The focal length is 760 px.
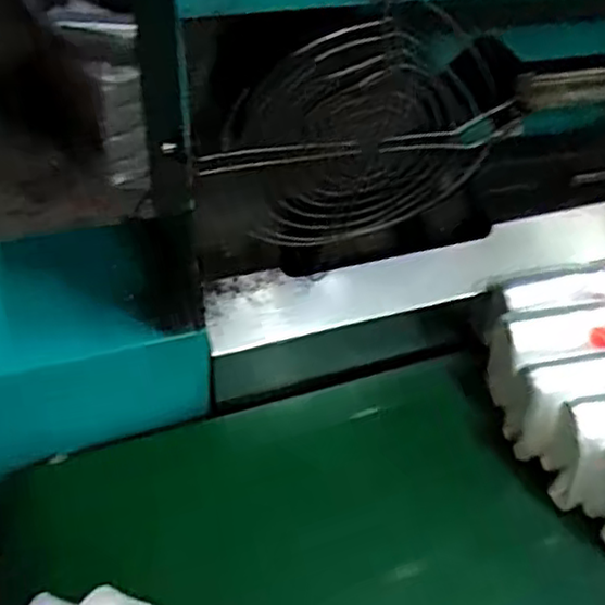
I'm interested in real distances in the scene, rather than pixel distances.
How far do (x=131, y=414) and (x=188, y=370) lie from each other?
0.046 metres

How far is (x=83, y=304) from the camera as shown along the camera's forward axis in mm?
504

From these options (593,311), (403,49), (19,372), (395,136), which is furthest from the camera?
(593,311)

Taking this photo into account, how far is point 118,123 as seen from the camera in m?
1.727

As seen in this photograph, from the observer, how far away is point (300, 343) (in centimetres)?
53.4

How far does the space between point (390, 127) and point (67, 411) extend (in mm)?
265

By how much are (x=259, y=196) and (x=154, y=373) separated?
0.142 meters

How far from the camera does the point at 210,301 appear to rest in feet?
1.694

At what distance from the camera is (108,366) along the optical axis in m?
0.488

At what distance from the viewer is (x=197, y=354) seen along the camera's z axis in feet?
1.648

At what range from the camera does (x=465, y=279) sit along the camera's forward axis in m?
0.562

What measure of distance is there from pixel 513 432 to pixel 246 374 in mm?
187

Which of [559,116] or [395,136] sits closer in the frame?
[395,136]

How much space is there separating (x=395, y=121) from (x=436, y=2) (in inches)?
2.76

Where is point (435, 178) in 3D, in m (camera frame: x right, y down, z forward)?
(0.085, -0.079, 0.478)

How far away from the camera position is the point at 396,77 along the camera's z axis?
389 millimetres

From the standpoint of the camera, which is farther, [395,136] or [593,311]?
[593,311]

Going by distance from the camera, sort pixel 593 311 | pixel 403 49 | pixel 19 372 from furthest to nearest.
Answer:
pixel 593 311, pixel 19 372, pixel 403 49

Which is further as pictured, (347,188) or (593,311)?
(593,311)

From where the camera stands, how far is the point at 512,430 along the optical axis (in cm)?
52.1

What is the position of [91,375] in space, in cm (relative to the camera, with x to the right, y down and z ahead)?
(-12.7, 4.3, 48.6)

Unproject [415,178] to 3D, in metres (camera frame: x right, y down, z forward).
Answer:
(0.071, -0.078, 0.469)

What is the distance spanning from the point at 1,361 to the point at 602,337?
39.0cm
